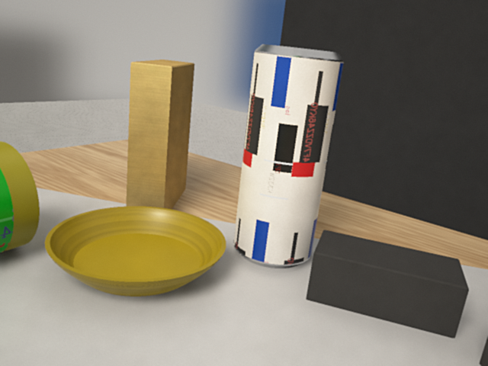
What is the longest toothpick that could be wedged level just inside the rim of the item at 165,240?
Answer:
around 0.10 meters
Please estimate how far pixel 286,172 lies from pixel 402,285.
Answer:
around 0.09 meters
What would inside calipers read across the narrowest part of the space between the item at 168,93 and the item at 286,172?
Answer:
around 0.06 meters
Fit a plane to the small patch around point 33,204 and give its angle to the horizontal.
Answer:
around 85 deg
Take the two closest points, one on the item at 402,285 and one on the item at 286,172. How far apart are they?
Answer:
around 0.01 meters
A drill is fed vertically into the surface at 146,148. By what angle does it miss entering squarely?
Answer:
around 90 deg
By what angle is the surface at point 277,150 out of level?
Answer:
around 90 deg
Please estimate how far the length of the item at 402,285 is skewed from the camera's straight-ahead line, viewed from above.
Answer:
around 74 deg
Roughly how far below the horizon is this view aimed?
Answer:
around 17 deg
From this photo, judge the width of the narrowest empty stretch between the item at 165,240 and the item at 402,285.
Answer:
around 0.05 meters
